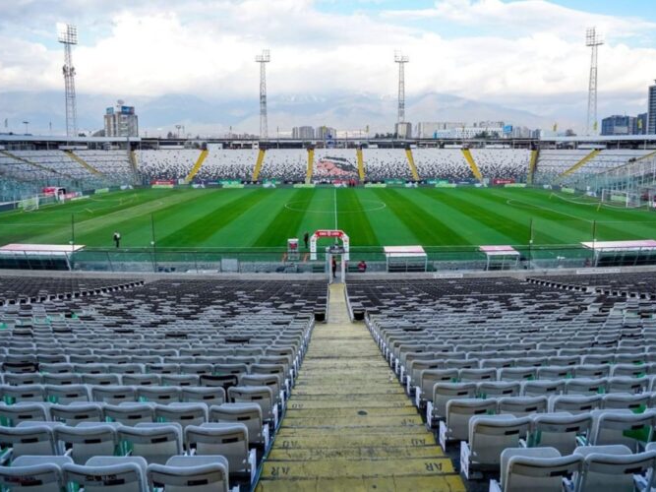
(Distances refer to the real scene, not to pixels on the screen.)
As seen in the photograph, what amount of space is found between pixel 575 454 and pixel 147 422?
384cm

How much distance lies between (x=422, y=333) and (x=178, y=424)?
7.96 metres

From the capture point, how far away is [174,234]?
44.5 metres

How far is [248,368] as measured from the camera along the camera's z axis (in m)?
8.15

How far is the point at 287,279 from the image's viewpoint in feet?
97.6

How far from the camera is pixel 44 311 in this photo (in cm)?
1849

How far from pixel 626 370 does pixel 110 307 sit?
56.1 feet

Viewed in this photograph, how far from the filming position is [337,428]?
6.91m

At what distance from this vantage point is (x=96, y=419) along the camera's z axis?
5842 millimetres

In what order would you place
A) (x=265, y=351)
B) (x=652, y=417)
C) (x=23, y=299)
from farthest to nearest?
(x=23, y=299)
(x=265, y=351)
(x=652, y=417)

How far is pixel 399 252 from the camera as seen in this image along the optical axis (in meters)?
30.5

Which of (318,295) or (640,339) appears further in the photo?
(318,295)

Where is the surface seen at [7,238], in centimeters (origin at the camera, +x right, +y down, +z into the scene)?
(-2379, -55, 4396)

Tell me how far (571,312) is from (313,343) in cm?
811

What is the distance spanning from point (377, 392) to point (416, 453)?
2.86m

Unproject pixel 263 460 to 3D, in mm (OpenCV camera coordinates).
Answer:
(-661, 2183, 5997)

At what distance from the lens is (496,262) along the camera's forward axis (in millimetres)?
30551

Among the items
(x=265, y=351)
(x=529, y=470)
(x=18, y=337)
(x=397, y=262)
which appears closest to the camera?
(x=529, y=470)

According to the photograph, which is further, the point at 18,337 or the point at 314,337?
the point at 314,337

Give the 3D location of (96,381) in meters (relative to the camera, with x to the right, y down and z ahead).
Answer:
(-2.96, 1.74, 7.58)

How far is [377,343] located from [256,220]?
37591 millimetres

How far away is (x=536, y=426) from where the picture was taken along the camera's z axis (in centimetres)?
516

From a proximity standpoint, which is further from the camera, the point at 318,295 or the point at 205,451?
the point at 318,295
